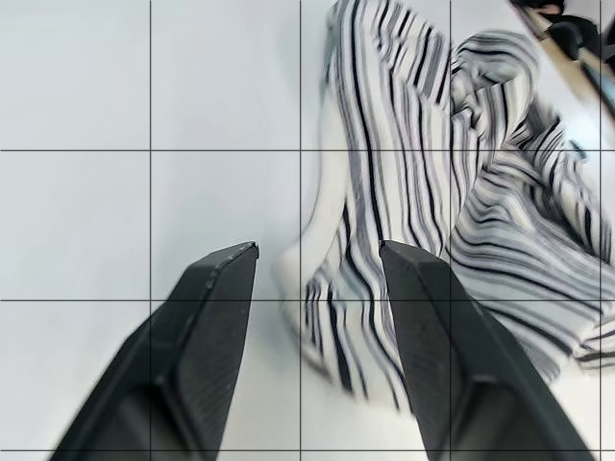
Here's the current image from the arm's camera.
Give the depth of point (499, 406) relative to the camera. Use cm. 5.1 cm.
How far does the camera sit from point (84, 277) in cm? 10.6 cm.
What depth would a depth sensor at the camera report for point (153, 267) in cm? 11.5 cm.
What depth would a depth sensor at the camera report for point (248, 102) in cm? 16.7 cm.
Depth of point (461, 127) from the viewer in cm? 22.2 cm.
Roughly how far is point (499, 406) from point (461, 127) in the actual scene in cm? 22.2 cm.
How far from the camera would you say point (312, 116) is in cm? 18.0 cm.
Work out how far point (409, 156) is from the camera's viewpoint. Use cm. 18.8 cm.
